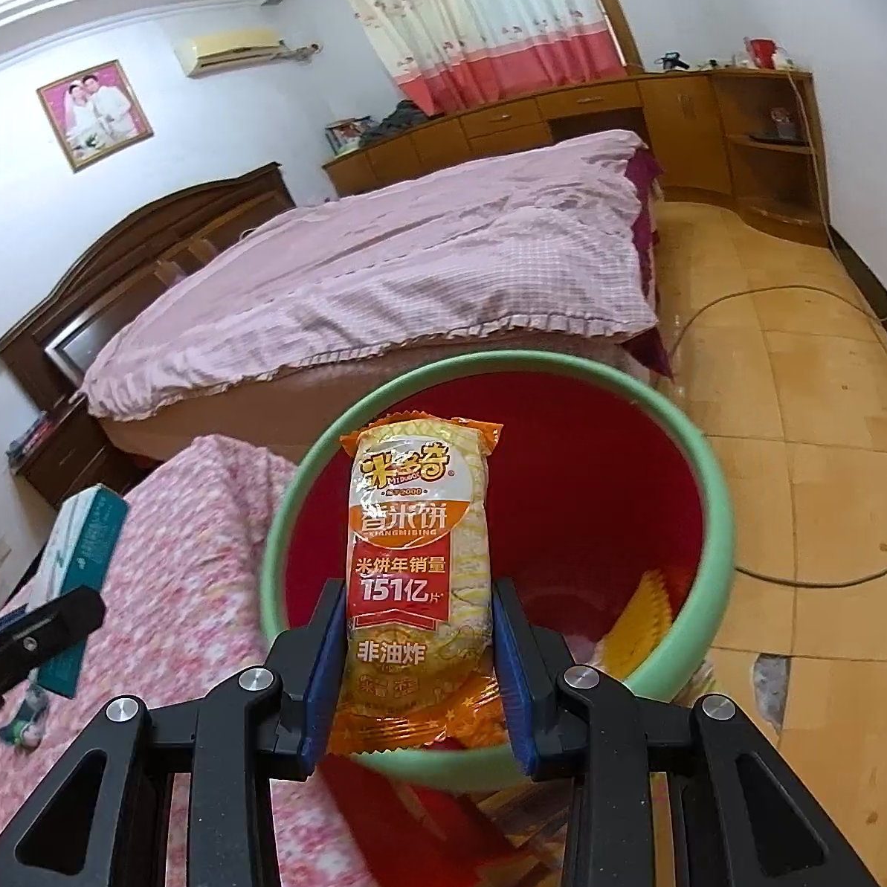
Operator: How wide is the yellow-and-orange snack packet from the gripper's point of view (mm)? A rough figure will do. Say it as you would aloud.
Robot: Thirty-six millimetres
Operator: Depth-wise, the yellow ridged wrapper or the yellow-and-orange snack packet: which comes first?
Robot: The yellow-and-orange snack packet
